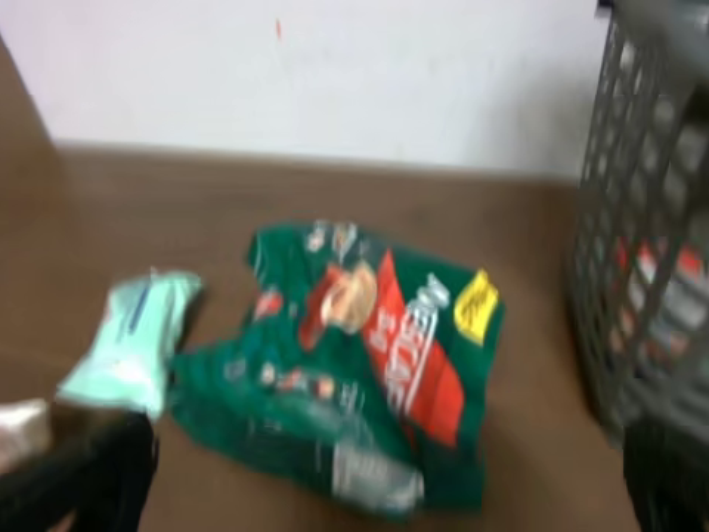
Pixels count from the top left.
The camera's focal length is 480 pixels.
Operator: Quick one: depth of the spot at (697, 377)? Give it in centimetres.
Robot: Approximately 23 cm
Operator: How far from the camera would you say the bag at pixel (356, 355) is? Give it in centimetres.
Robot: Approximately 31 cm
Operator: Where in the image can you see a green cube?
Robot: Not found
